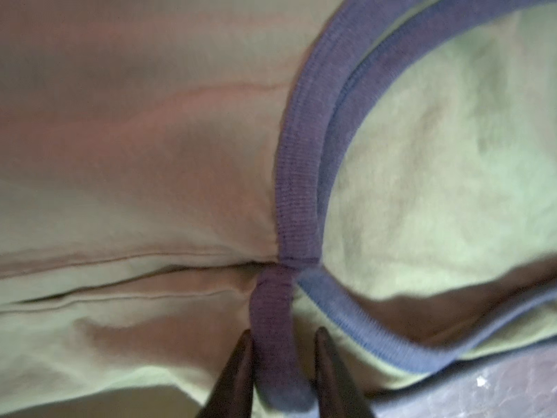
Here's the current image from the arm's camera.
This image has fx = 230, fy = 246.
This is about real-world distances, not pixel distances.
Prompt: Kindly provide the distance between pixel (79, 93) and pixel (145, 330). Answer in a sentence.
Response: I'd say 96 millimetres.

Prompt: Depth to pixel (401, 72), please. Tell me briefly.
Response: Approximately 93 millimetres.

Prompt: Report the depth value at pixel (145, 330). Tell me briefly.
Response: 108 millimetres, roughly.

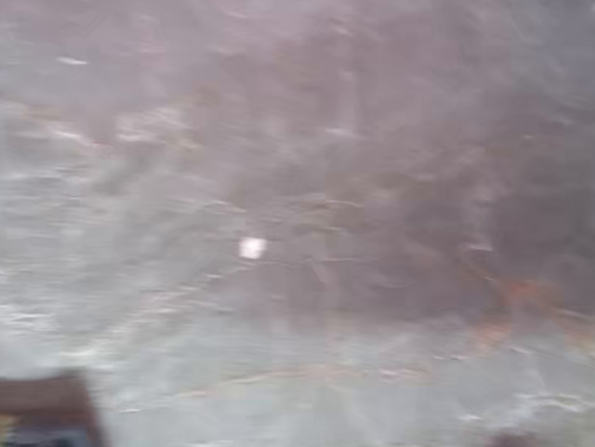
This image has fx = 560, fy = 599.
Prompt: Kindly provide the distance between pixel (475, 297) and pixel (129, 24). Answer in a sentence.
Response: I'd say 162 millimetres.

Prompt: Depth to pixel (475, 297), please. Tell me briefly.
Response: Approximately 195 millimetres.

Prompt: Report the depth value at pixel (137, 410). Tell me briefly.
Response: 194 millimetres, roughly.

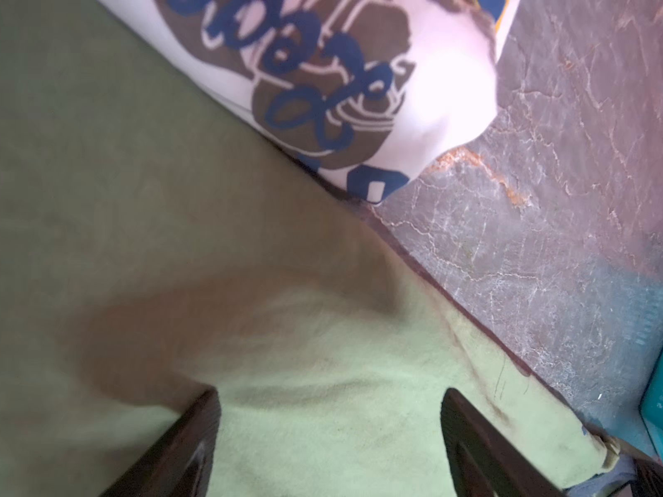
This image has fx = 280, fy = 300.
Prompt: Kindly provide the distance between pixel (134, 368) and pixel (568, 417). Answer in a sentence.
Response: I'd say 335 millimetres.

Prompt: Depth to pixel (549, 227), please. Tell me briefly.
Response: Approximately 198 millimetres.

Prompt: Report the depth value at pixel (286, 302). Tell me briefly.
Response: 103 millimetres, roughly.

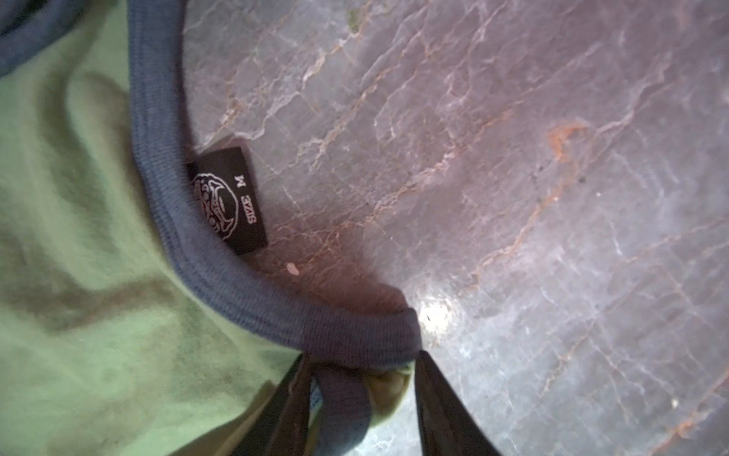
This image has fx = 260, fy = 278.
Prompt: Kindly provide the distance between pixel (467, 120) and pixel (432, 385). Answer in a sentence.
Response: I'd say 95 millimetres.

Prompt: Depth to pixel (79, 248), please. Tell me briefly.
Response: Approximately 96 millimetres.

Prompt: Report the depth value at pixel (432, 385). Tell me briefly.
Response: 75 millimetres, roughly.

